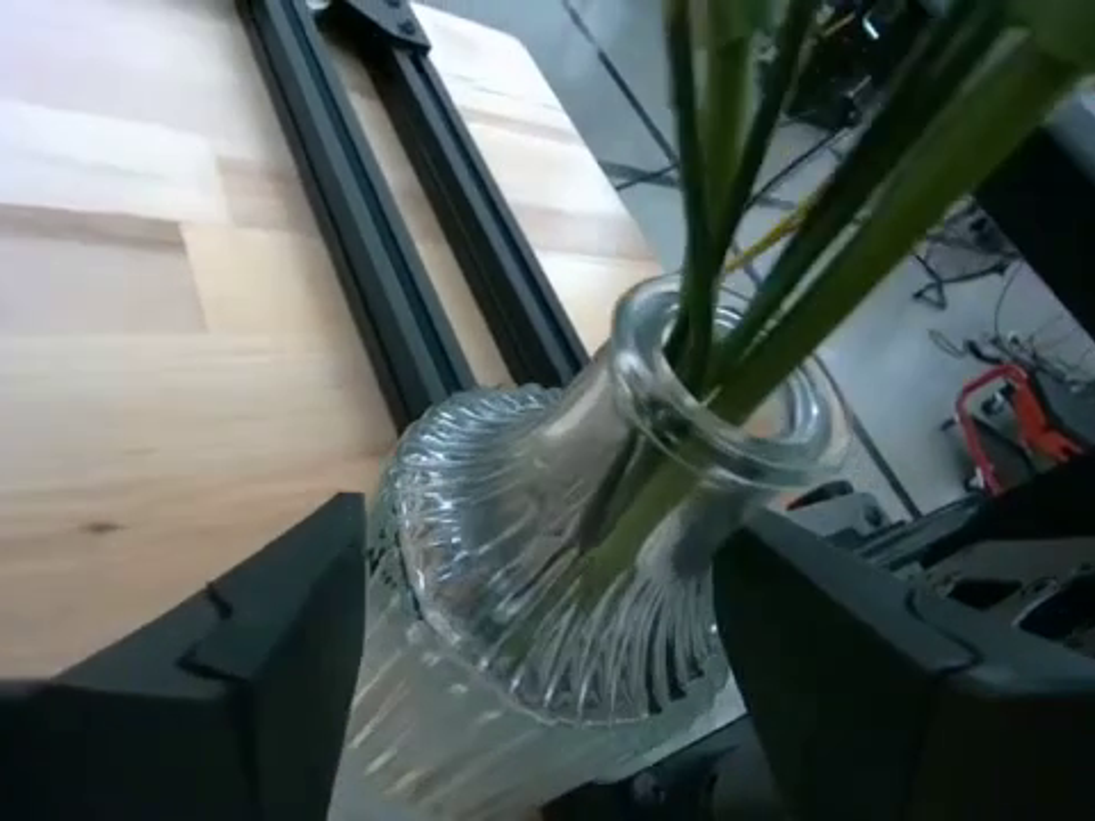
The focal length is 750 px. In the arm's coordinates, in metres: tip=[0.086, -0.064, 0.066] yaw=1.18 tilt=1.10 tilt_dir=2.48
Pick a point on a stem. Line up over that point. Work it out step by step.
Stem: at (986, 122)
Spot straight below the gripper: (555, 529)
Gap right in the picture: about 0.002 m
Gap up in the picture: about 0.007 m
Picture right, in the arm's axes = (cos(yaw), sin(yaw)) = (cos(1.18), sin(1.18)) = (0.381, 0.925)
Picture up, in the arm's axes = (-sin(yaw), cos(yaw)) = (-0.925, 0.381)
Move = gap right * picture right + gap up * picture up = 0.002 * (0.381, 0.925) + 0.007 * (-0.925, 0.381) = (-0.006, 0.005) m
Target = tip + move = (0.086, -0.064) + (-0.006, 0.005) = (0.080, -0.059) m
Distance to move = sqrt((-0.006)^2 + 0.005^2) = 0.008 m
Already lined up (within 0.02 m)? 0.008 < 0.02, so yes
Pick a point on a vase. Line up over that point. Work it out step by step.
Vase: at (541, 653)
Spot straight below the gripper: (555, 529)
Gap right in the picture: about 0.002 m
Gap up in the picture: about -0.015 m
Picture right, in the arm's axes = (cos(yaw), sin(yaw)) = (cos(1.18), sin(1.18)) = (0.381, 0.925)
Picture up, in the arm's axes = (-sin(yaw), cos(yaw)) = (-0.925, 0.381)
Move = gap right * picture right + gap up * picture up = 0.002 * (0.381, 0.925) + (-0.015) * (-0.925, 0.381) = (0.015, -0.004) m
Target = tip + move = (0.086, -0.064) + (0.015, -0.004) = (0.101, -0.068) m
Distance to move = sqrt(0.015^2 + (-0.004)^2) = 0.016 m
Already lined up (within 0.02 m)? 0.016 < 0.02, so yes
